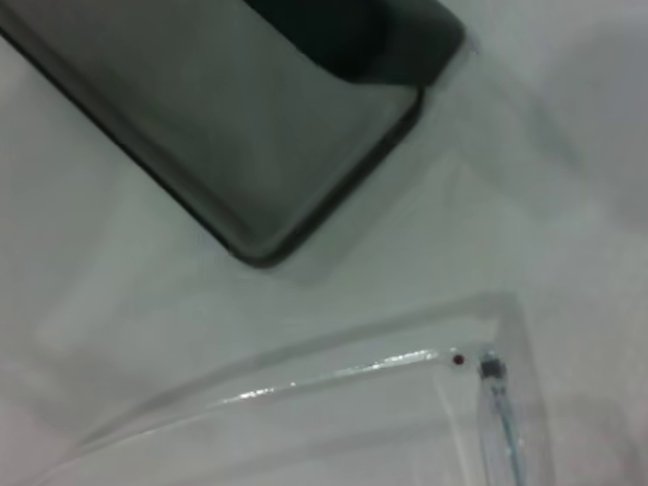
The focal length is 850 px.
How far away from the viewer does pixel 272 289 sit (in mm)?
226

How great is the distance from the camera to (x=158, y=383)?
224mm

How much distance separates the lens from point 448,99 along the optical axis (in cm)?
23.1

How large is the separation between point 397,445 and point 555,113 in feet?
0.316

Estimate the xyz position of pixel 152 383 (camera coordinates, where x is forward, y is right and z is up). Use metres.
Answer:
(0.224, -0.045, -0.037)

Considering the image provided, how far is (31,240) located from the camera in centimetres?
23.4

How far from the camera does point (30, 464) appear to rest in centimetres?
22.3

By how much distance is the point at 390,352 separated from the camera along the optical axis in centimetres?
22.0

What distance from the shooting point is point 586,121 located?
0.744ft

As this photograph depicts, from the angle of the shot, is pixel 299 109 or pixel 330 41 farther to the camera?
pixel 299 109

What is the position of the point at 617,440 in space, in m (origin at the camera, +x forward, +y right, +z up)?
(0.211, 0.071, -0.048)

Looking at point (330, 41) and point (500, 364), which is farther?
point (500, 364)

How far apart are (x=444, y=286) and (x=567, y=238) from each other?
0.110ft

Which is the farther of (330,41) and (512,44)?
(512,44)

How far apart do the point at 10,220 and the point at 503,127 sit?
5.40 inches

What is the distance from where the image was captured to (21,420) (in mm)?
225

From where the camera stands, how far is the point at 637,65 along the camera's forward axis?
228mm

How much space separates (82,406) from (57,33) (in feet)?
0.351

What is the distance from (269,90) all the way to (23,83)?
7.2 centimetres

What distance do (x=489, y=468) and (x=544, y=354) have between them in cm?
3.1

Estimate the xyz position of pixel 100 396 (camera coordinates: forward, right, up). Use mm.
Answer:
(224, -58, -40)
